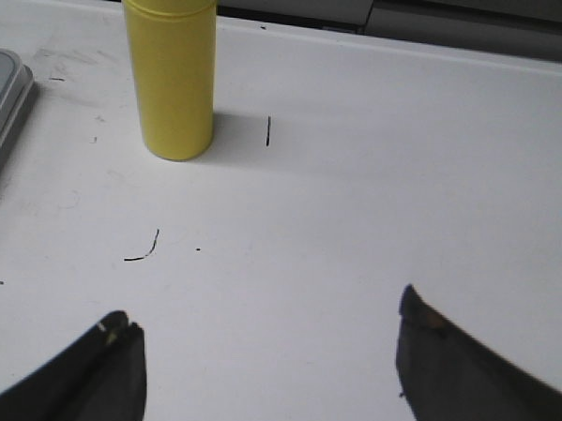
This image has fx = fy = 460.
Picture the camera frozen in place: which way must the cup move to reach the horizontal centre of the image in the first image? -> Right.
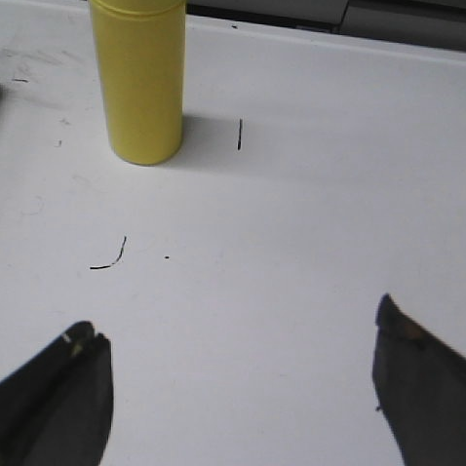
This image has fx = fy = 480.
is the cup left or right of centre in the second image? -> Left.
